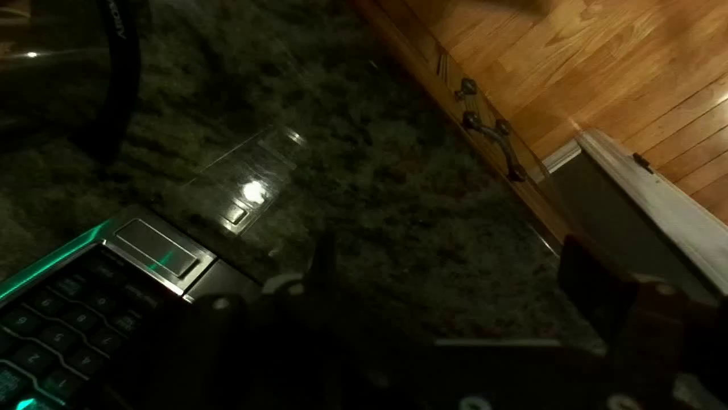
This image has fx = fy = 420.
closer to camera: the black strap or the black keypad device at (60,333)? The black keypad device.
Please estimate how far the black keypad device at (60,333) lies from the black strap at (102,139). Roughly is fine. Roughly 18cm.
